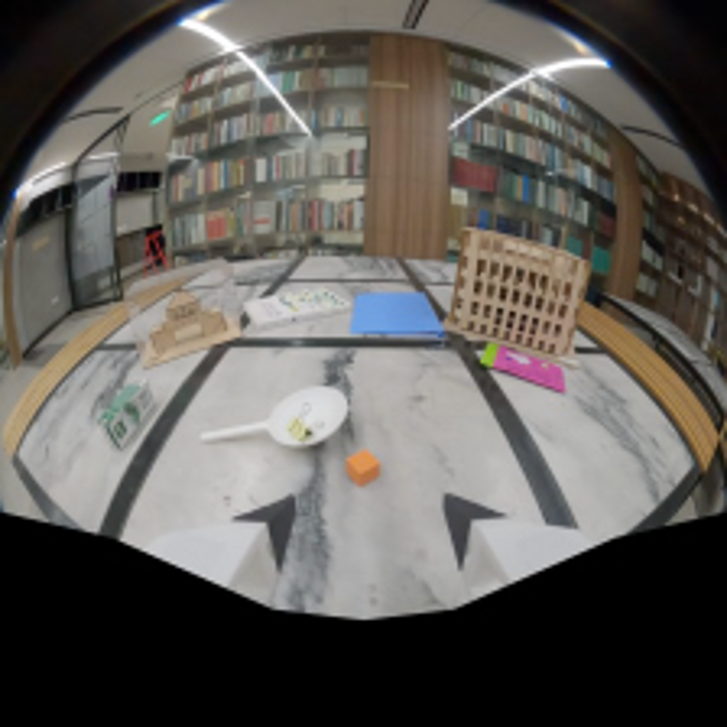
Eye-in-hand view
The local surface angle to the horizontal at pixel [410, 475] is 0°.
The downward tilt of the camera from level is 31°.
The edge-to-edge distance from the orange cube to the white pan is 5.1 centimetres.
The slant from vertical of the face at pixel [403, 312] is 89°.
